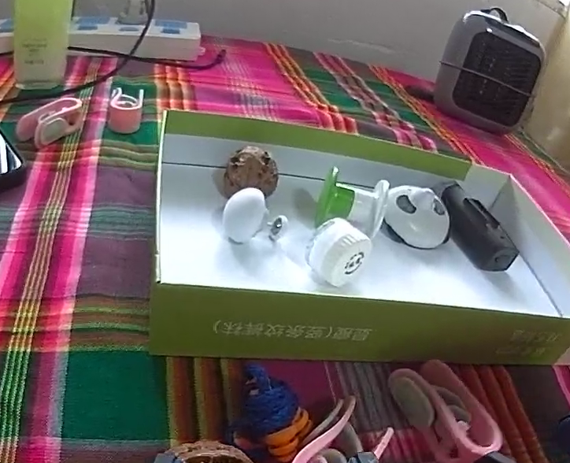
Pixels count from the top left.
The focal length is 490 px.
With point (365, 308) as zero, what's the depth of point (78, 257)?
1. 1.7cm
2. 3.0cm
3. 0.9cm
-> 2. 3.0cm
23cm: is point (303, 325) farther than that from the camera?
1. Yes
2. No
-> 2. No
Give me the depth of point (227, 223).
1. 4.2cm
2. 22.4cm
3. 12.8cm
4. 7.3cm
-> 2. 22.4cm
Is point (324, 167) located more distant from the camera compared to point (421, 97)?
1. No
2. Yes
-> 1. No
distance camera point (323, 94)
1. 82.8cm
2. 46.1cm
-> 2. 46.1cm
From point (324, 167), how far is point (421, 97)?
1. 45.4cm
2. 32.1cm
-> 2. 32.1cm
